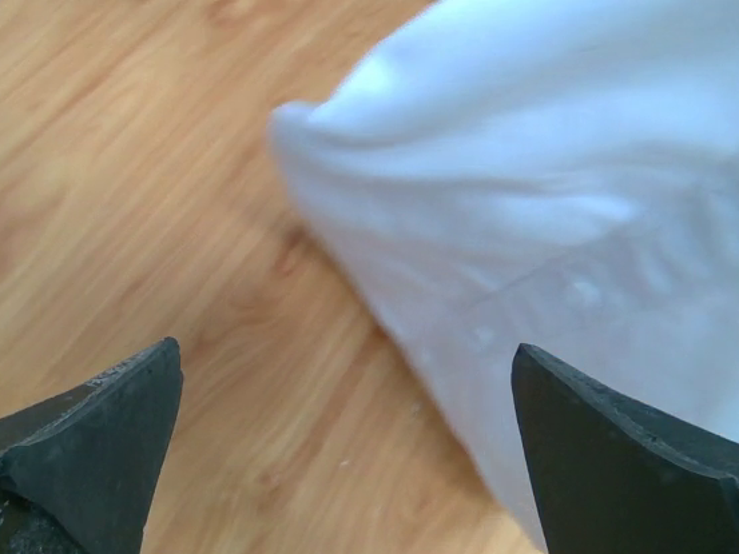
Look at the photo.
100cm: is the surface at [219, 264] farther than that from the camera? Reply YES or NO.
NO.
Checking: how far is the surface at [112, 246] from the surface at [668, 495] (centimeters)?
44cm.
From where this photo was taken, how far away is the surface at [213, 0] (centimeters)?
55cm.
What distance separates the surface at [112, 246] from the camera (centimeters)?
44cm.
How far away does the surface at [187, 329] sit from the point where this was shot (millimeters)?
431mm.
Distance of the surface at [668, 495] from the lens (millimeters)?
78mm.
